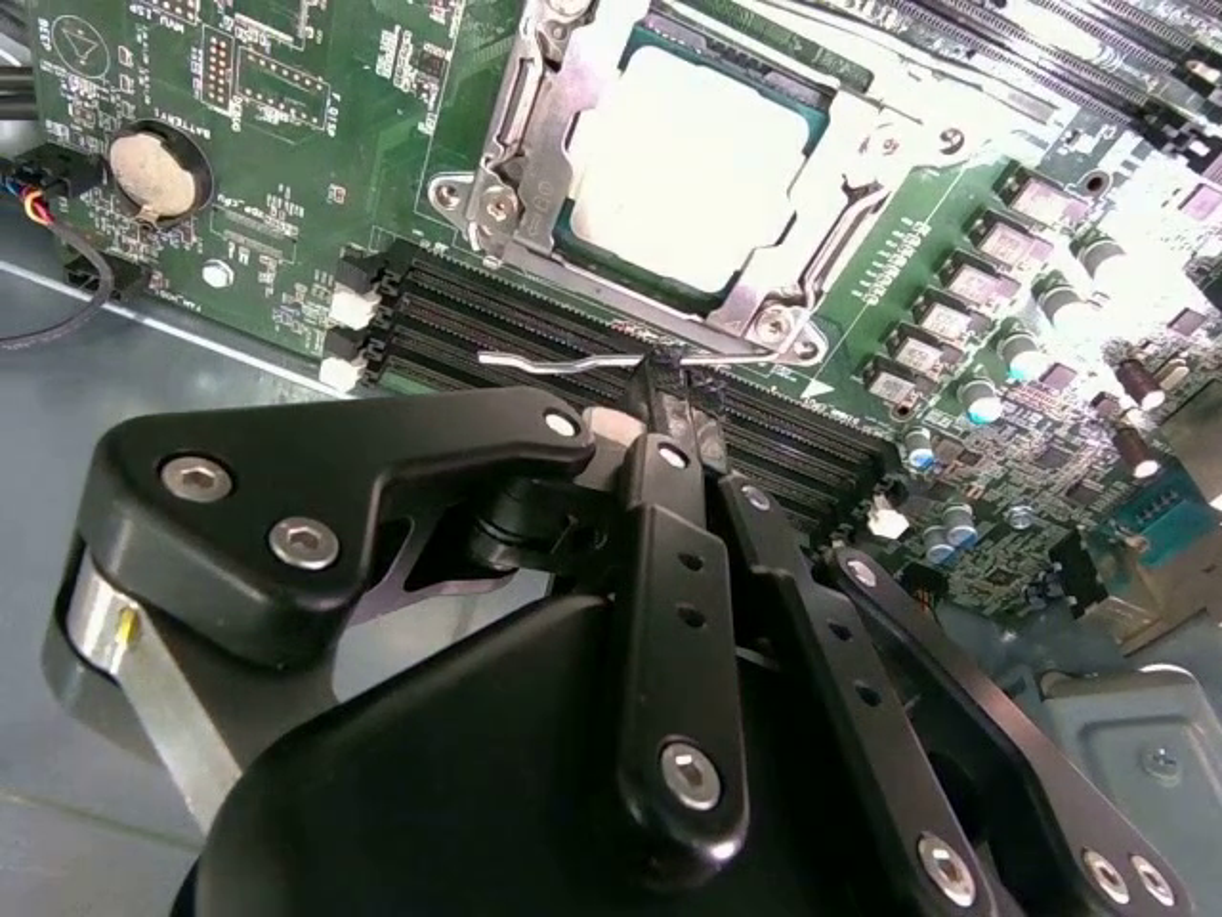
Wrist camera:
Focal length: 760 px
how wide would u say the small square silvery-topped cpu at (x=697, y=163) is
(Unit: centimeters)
I'd estimate 4.8 centimeters.
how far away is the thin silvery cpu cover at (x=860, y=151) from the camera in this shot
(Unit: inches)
Depth: 6.0 inches.
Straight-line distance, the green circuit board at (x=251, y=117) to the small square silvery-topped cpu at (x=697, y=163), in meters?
About 0.102 meters, straight-line.
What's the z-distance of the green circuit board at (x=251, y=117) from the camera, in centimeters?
It's 17.0 centimeters away.
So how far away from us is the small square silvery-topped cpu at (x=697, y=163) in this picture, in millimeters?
Maybe 156 millimeters.
